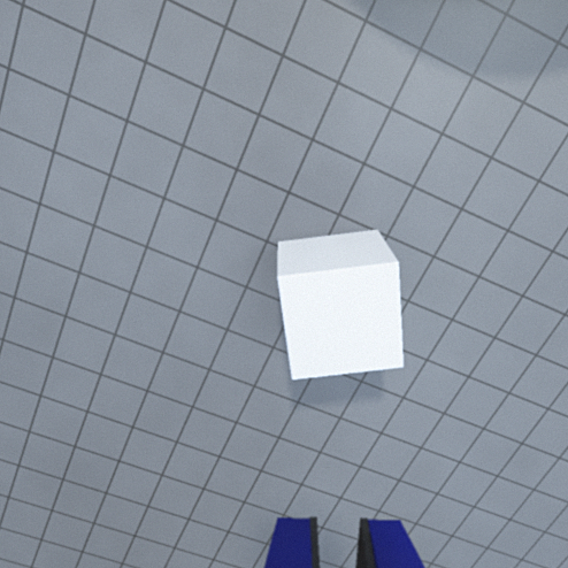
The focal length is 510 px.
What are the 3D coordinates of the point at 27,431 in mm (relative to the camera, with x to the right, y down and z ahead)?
(-131, 75, 258)

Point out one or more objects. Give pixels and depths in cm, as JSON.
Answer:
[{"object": "block", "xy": [340, 304], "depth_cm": 18.5}]

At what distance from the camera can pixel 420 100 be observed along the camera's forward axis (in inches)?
7.87

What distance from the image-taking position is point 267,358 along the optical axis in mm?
243

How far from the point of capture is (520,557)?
293 millimetres

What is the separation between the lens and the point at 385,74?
0.644 feet

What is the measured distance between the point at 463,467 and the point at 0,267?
24.9cm

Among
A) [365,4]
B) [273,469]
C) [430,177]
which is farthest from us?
[273,469]

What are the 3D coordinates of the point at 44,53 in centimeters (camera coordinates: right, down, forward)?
(-9.1, -8.8, 19.3)

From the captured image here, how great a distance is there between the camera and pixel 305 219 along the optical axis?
218mm

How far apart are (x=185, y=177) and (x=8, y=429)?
0.161m

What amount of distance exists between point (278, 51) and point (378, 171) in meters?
0.062

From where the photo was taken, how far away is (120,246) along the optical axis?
222 millimetres

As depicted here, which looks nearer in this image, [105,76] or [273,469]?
[105,76]

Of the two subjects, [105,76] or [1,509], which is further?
[1,509]

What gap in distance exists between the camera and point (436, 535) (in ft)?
0.940

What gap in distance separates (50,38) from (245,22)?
74mm

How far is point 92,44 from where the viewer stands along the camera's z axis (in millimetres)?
192
